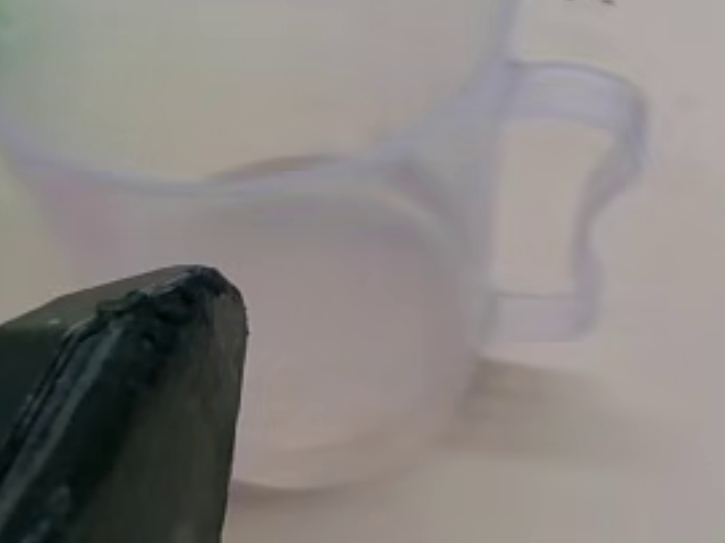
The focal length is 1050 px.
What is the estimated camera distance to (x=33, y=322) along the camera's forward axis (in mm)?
79

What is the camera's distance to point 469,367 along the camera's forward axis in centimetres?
22.8

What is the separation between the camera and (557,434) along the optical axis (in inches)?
8.77

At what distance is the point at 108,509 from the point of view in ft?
0.218

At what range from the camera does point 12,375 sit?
0.235 feet
